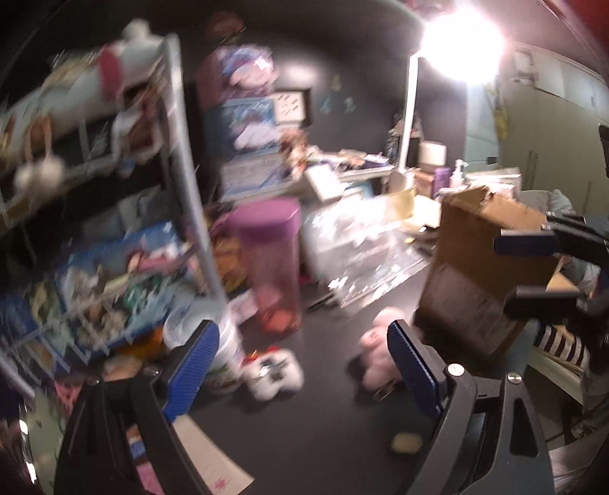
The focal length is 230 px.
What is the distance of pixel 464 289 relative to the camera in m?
0.232

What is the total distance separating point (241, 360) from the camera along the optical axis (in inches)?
9.23

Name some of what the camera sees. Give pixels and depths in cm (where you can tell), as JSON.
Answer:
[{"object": "bright desk lamp", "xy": [410, 114], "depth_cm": 43.4}, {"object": "pink lidded bottle", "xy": [270, 263], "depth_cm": 23.4}, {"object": "white tub", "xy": [225, 361], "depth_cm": 20.4}, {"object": "pink plush toy", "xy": [377, 361], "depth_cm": 22.6}, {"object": "cardboard box", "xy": [479, 267], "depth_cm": 20.1}, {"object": "white wire rack", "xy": [114, 190]}]

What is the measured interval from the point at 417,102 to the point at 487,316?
0.734 m

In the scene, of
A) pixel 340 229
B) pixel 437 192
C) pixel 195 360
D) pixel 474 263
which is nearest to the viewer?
pixel 195 360

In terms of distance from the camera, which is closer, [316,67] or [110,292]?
[110,292]

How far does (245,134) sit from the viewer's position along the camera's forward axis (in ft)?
0.938

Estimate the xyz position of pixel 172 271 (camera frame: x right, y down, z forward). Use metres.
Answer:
(-0.151, 0.016, 0.239)

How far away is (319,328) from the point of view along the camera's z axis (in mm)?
310

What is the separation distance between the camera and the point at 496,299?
190 mm

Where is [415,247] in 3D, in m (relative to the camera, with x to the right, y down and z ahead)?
(0.243, -0.021, 0.466)

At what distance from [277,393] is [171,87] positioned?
1.035 ft

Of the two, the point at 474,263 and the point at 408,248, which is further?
the point at 408,248

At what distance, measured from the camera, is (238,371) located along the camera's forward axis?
226 mm

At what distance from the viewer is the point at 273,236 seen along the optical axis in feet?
0.699

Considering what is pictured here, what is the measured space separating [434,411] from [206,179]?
0.374 m

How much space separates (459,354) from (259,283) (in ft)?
0.909

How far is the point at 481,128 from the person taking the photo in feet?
3.138
